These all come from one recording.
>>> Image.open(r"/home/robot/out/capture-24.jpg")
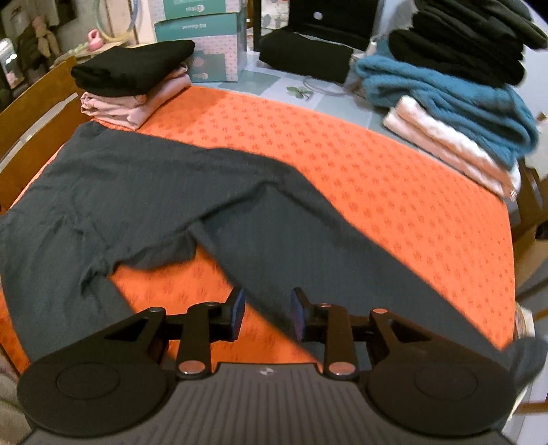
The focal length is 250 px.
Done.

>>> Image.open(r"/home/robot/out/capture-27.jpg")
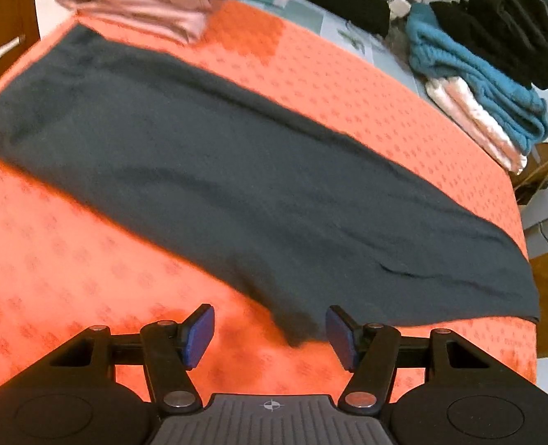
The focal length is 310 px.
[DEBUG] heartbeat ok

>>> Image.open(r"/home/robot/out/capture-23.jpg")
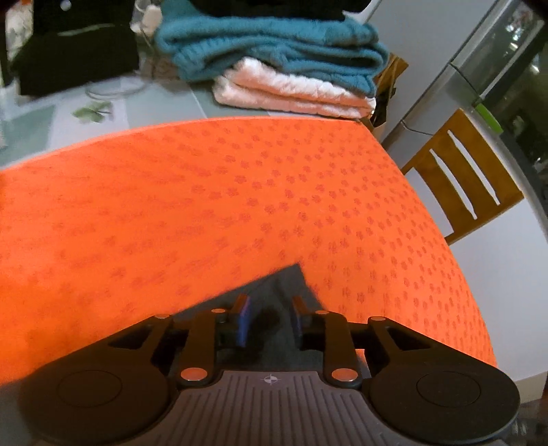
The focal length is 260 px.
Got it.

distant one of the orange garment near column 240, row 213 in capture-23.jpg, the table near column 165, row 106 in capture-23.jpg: table
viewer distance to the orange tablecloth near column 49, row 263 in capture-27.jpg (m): 0.15
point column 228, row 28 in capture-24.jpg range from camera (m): 0.34
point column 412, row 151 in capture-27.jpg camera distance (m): 0.36
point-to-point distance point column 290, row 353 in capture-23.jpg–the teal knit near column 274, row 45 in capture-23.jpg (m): 0.33
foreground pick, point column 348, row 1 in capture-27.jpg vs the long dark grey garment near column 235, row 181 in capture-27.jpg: long dark grey garment near column 235, row 181 in capture-27.jpg
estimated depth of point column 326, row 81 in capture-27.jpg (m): 0.34
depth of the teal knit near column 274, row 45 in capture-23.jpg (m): 0.25
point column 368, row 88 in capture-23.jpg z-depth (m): 0.33
